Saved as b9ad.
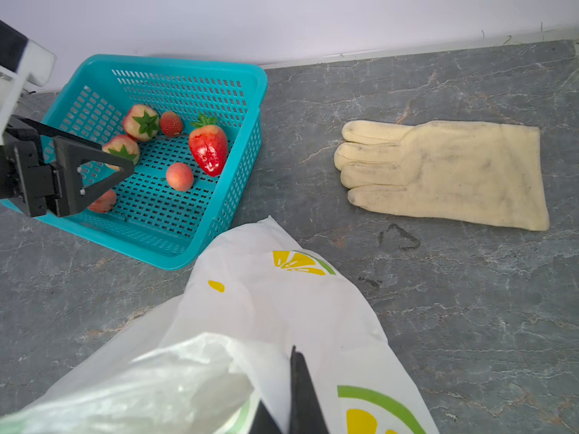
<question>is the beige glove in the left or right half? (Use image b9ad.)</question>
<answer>right</answer>
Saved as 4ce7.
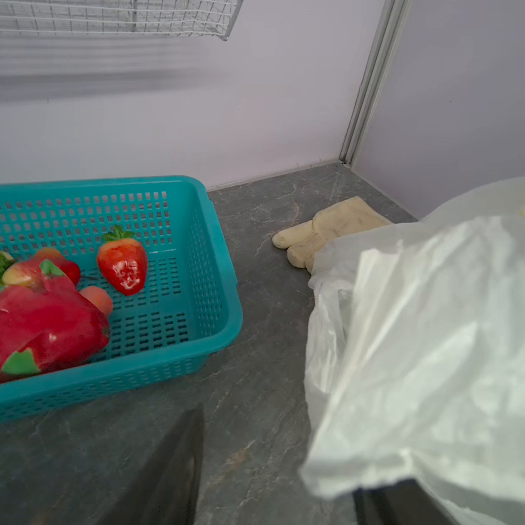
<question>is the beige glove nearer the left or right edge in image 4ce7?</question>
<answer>right</answer>
